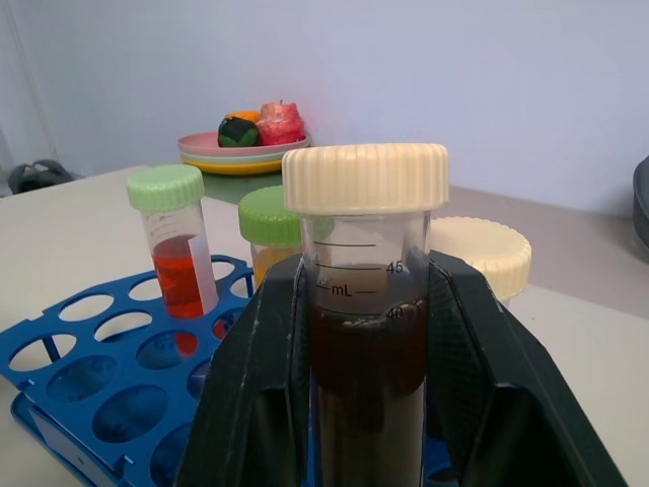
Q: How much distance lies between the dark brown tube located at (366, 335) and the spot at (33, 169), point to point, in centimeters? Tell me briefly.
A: approx 136.0cm
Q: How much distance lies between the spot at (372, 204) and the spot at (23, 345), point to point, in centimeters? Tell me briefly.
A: approx 19.6cm
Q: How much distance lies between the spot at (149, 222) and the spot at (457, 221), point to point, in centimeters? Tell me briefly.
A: approx 13.3cm
